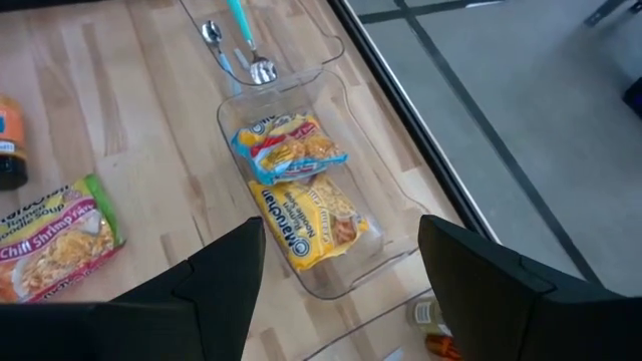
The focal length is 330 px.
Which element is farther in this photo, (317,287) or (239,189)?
(239,189)

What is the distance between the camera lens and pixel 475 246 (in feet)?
0.276

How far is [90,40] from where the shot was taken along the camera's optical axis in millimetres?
492

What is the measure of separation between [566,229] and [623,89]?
1288 mm

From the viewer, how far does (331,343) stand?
0.396 metres

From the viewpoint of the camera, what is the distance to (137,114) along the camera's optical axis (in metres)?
0.461

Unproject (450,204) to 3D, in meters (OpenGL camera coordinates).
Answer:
(0.206, -0.039, -0.511)

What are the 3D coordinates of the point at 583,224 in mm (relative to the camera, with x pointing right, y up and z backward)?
(1363, -234, -1670)

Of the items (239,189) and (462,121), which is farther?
(462,121)

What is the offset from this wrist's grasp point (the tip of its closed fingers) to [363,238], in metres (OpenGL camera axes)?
(0.051, -0.064, -0.350)

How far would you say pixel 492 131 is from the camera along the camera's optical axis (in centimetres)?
179.0

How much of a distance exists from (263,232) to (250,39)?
52.3 cm

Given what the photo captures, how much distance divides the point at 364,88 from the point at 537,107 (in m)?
1.865

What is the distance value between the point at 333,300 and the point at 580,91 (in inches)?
97.08

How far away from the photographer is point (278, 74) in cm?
54.0

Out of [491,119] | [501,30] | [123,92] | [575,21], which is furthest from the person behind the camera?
[575,21]

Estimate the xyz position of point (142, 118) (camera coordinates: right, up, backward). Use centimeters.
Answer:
(-24.9, 8.5, -45.9)

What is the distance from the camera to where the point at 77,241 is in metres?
0.346

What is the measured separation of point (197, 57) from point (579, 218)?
1.971 m

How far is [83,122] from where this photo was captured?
0.439 meters

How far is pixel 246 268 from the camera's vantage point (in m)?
0.084

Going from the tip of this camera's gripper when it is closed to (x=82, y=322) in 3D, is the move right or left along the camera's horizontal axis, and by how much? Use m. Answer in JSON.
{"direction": "left", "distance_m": 0.036}

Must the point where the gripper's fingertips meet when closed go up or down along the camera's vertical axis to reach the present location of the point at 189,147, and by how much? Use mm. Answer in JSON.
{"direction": "up", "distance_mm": 62}

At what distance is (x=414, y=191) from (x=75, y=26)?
0.579 metres

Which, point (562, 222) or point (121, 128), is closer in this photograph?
point (121, 128)

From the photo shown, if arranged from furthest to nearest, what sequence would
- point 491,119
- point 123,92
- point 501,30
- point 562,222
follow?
point 501,30 → point 491,119 → point 562,222 → point 123,92

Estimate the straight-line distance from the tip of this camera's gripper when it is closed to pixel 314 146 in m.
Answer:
0.317
